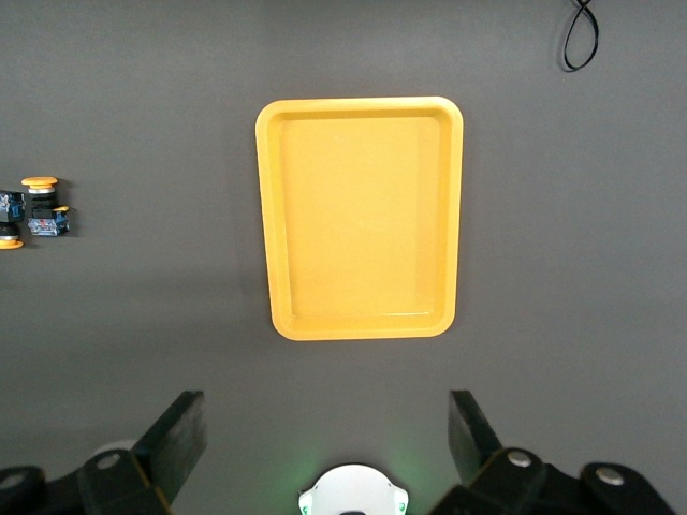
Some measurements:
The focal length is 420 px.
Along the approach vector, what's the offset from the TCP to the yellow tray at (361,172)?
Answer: Around 424 millimetres
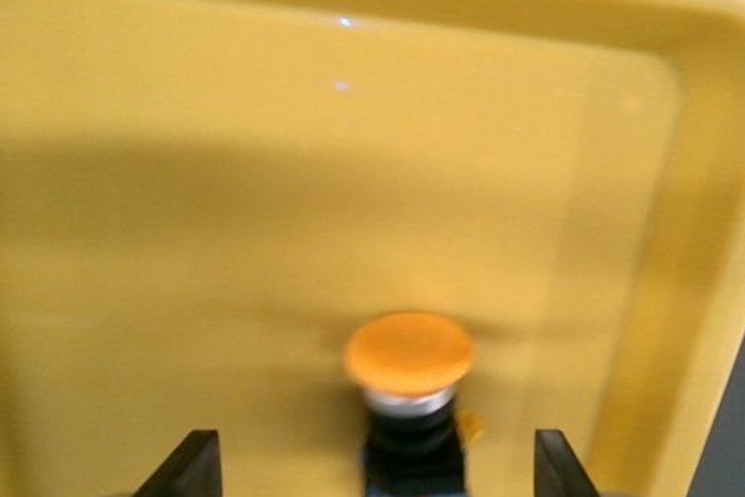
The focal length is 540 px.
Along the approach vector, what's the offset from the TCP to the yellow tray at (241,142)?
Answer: Around 7 millimetres
